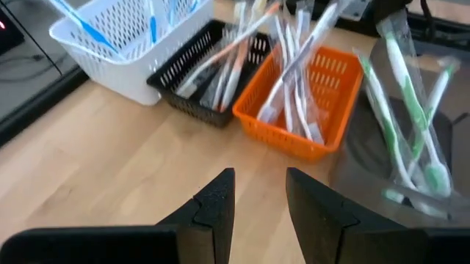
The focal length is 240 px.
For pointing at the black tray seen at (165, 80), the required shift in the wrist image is up.
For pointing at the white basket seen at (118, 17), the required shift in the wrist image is up.
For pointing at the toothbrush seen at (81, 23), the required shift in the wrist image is up.
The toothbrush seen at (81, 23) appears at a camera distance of 310 millimetres.
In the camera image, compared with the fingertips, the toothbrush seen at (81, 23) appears higher.
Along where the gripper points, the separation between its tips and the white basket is 311 millimetres.
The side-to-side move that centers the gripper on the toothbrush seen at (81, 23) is 216 millimetres left.
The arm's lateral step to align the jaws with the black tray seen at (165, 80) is 103 millimetres left.
